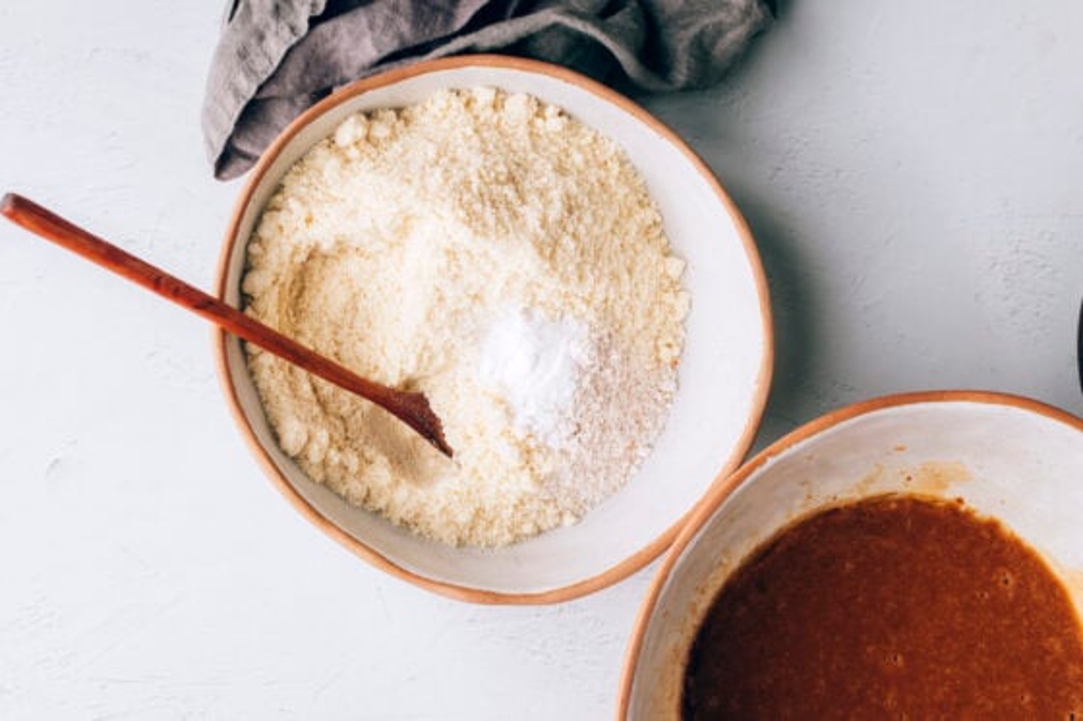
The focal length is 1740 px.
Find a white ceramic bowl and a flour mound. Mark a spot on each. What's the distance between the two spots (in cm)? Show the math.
White ceramic bowl: at (701, 374), depth ~ 73.5 cm
Flour mound: at (443, 298), depth ~ 69.9 cm
Difference in the image plane ~ 11.1 cm
Depth difference = 73.5 - 69.9 = 3.6 cm
Straight-line distance = sqrt(difference in the image plane**2 + depth difference**2) = sqrt(11.1**2 + 3.6**2) = 11.7 cm
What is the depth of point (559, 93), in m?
0.709
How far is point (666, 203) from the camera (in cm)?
73.5
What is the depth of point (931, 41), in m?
0.758
